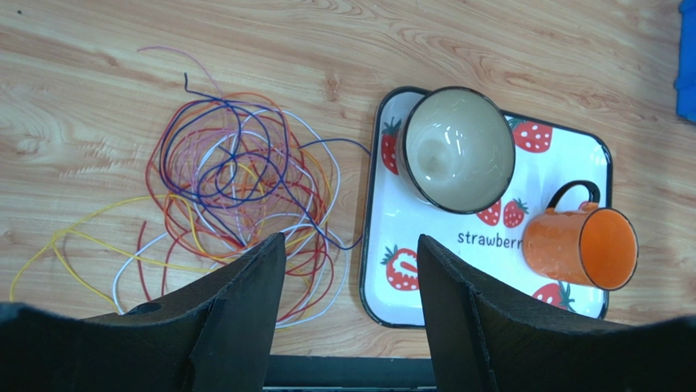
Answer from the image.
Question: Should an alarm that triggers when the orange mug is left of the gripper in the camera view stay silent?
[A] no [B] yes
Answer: B

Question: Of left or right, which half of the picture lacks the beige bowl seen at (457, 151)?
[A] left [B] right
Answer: A

